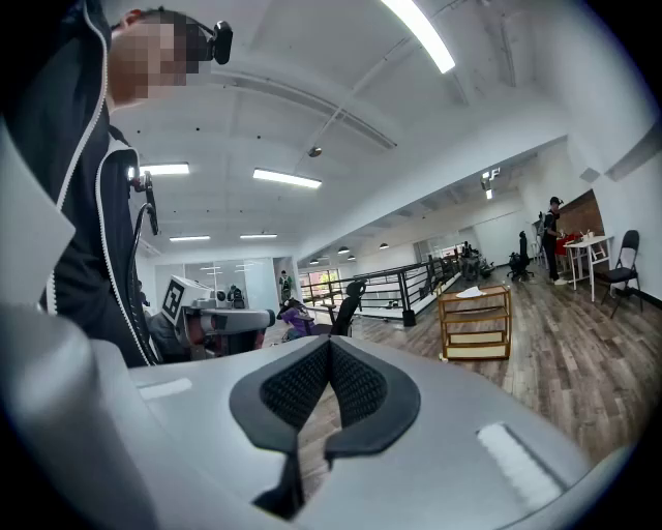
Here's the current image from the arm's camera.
- how far away is point [391, 335] from the camera in this shot
Tell me briefly.
- Maybe 2.27 m.
- Does point [246, 188] appear closer to the camera than point [266, 256] in this picture? True or false?
- true
- Which is closer to the camera if you compare point [253, 248] and point [304, 136]? Tell me briefly.
- Point [304, 136] is nearer.
